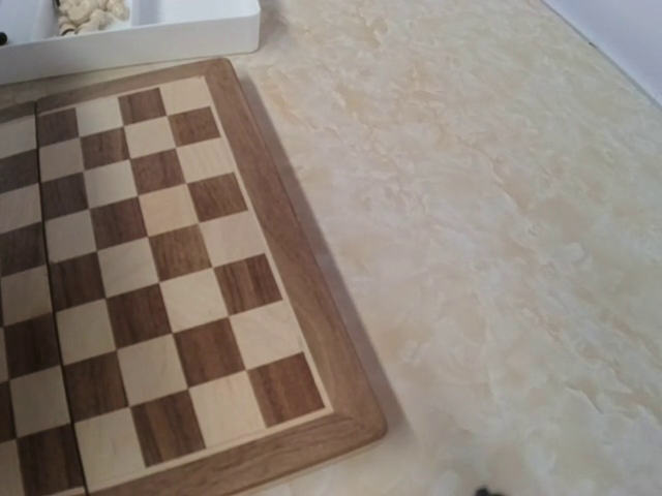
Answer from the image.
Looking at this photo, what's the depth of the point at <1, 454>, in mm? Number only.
219
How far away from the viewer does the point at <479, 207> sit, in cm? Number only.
35.4
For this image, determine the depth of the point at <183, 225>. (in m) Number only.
0.296
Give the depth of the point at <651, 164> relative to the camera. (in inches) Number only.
15.6
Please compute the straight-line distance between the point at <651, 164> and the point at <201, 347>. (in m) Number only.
0.381
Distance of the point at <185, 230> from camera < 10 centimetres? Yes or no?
no
